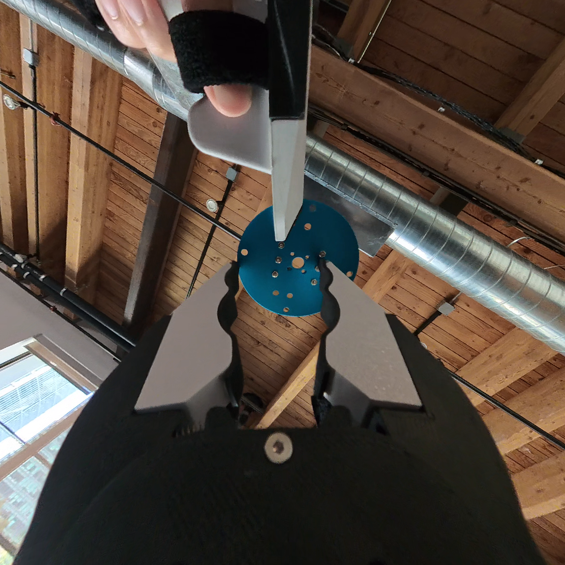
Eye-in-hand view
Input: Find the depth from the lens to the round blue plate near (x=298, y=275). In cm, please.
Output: 16
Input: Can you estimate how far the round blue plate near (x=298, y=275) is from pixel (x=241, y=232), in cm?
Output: 254
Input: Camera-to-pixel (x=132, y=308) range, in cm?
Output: 303
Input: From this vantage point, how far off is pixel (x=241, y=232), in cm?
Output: 259
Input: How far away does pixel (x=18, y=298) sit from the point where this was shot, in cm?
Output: 361
